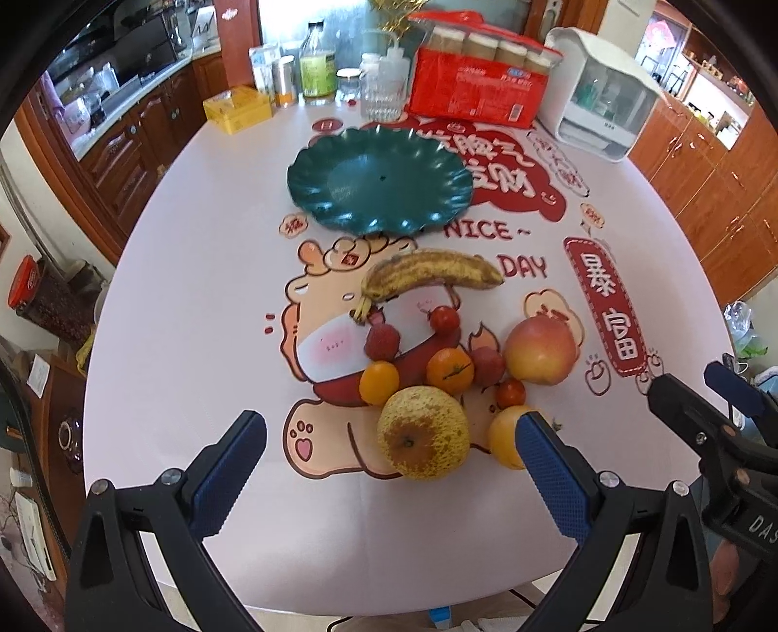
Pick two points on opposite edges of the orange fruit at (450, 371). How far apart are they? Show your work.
Actual size ≈ 3.9 cm
Edge pixels: (426, 371), (474, 371)
Apparent size = 474 - 426 = 48 px
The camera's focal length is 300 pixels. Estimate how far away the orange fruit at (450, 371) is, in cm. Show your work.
Depth = focal length * actual size / apparent size = 300 * 3.9 / 48 = 24.4 cm
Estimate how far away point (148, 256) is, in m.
0.302
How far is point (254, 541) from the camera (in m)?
0.191
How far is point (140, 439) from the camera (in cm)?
21.2
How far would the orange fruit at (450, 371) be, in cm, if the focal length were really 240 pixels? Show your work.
Depth = focal length * actual size / apparent size = 240 * 3.9 / 48 = 19.5 cm
